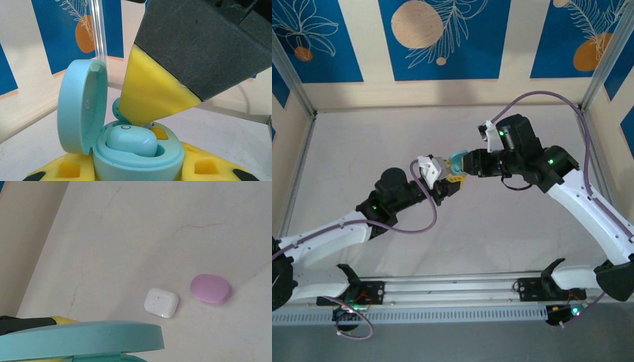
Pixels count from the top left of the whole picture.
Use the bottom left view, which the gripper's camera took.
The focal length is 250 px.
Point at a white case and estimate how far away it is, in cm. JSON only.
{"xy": [161, 301], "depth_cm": 41.8}
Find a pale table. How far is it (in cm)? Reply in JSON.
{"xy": [262, 229], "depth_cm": 37.2}
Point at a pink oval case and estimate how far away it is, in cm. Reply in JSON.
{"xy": [210, 288], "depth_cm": 37.0}
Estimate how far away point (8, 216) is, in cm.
65.4
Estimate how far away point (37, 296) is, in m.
0.66
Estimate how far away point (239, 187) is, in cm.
40.8
